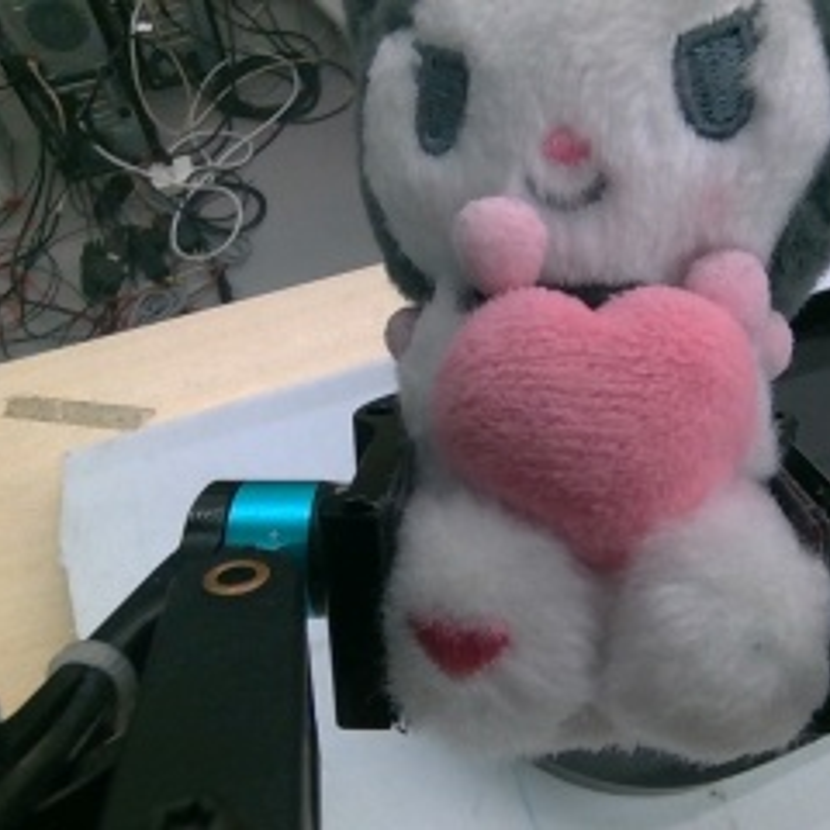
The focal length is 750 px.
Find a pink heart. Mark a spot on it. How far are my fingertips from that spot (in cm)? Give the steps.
Where the fingertips would meet: at (558, 464), depth ≈ 11.4 cm
Pink heart: at (593, 402), depth ≈ 5.2 cm
Forward = object depth - fingertip depth = 5.2 - 11.4 = -6.2 cm
Right of the fingertips ≈ -0.3 cm
Down from the fingertips ≈ -0.8 cm
Straight-line distance = √(forward² + right² + down²) = √((-6.2)² + (-0.3)² + (-0.8)²) = 6.3 cm
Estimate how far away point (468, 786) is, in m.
0.250
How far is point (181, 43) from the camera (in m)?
1.370
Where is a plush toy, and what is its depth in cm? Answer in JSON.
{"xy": [613, 143], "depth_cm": 5.9}
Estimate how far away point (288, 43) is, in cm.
152.3
